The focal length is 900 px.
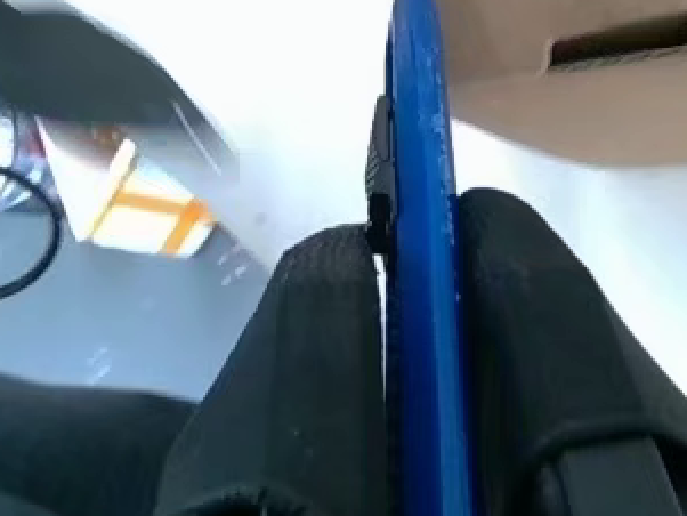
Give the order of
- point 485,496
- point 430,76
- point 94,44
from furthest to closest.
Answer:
point 94,44 > point 430,76 > point 485,496

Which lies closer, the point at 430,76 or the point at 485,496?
the point at 485,496

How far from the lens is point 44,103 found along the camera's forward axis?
0.157 metres

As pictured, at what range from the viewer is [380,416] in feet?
0.212

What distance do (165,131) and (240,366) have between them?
0.331 feet

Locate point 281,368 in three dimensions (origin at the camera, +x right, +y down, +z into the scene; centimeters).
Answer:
(-0.4, 0.8, 6.6)

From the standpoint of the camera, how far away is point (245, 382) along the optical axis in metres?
0.066

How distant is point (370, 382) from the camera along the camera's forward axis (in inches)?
2.62

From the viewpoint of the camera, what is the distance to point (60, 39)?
0.515 ft

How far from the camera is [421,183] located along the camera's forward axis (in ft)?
0.271

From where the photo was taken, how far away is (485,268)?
0.245ft

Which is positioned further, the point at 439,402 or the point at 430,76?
the point at 430,76

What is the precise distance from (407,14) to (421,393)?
47 millimetres

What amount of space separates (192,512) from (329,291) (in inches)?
0.84

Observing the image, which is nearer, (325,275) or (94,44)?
(325,275)

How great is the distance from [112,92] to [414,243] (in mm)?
97

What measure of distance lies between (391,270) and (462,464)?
2.0 cm

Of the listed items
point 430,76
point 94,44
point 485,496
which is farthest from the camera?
point 94,44

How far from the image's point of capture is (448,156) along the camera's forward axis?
87 millimetres

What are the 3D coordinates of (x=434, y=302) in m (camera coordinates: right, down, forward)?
(0.007, 0.003, 0.074)

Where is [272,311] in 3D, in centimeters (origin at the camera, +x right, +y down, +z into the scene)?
(-0.6, 0.4, 7.3)

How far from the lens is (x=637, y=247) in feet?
0.619
